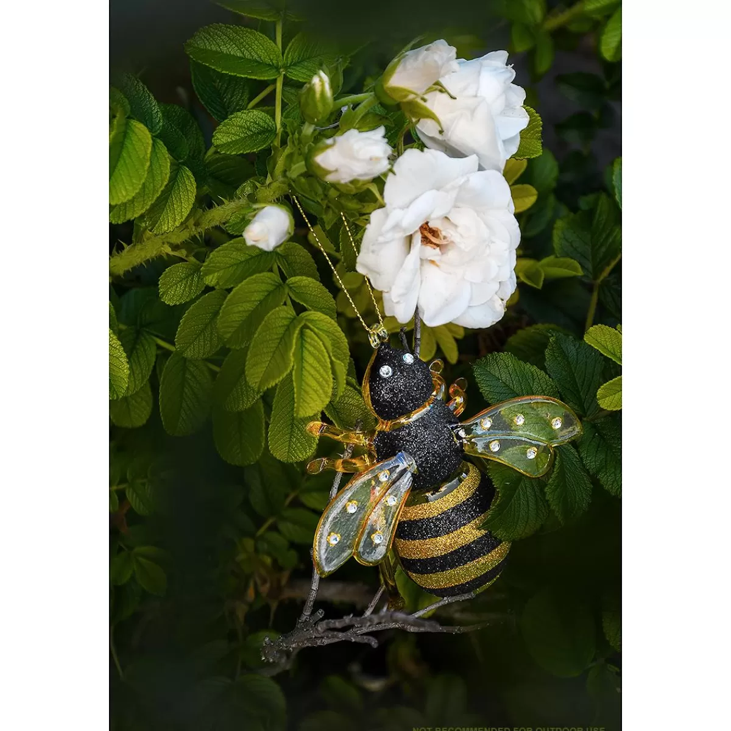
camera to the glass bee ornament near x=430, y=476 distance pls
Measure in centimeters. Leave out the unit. 46
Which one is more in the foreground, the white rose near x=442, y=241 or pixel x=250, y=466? white rose near x=442, y=241
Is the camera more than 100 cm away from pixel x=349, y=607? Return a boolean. false
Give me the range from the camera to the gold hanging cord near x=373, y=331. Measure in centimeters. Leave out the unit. 47
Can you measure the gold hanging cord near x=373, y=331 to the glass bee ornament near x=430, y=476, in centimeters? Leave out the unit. 7
